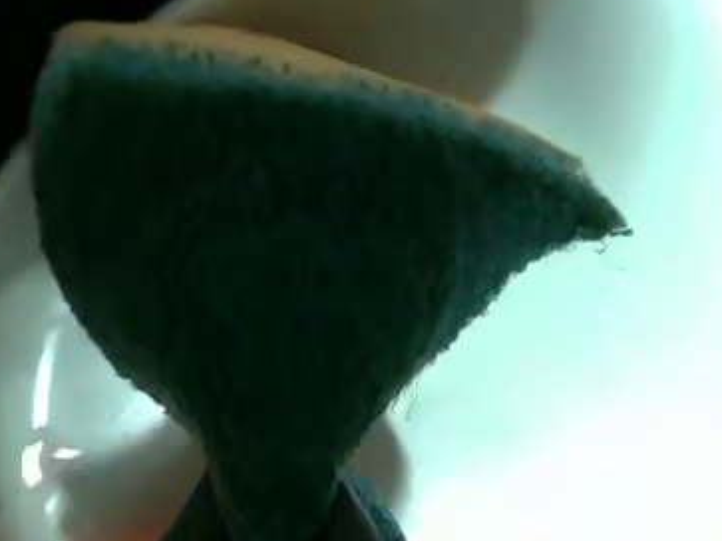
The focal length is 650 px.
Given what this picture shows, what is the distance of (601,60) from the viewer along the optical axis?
9.9 cm

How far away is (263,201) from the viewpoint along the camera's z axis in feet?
0.216

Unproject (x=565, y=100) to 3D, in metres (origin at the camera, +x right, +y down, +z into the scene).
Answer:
(0.030, -0.025, 0.101)

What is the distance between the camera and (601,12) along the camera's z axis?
0.094 meters

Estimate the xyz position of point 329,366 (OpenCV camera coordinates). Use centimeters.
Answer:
(-0.4, 1.1, 7.1)

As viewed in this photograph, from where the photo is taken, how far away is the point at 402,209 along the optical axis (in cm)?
6.9

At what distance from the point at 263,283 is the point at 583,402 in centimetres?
8.2

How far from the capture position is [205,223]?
0.215ft

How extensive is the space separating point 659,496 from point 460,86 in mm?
98

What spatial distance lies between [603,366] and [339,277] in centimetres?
7.5

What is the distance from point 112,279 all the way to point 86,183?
1.1cm

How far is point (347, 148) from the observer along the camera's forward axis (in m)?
0.067

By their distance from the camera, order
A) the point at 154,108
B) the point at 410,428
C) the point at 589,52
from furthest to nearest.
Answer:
the point at 410,428 → the point at 589,52 → the point at 154,108

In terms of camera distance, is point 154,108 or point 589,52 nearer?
point 154,108

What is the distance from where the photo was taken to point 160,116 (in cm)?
6.4

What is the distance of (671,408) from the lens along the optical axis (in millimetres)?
134

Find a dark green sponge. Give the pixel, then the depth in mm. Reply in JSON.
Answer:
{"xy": [287, 281], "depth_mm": 68}

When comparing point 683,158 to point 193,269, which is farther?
point 683,158
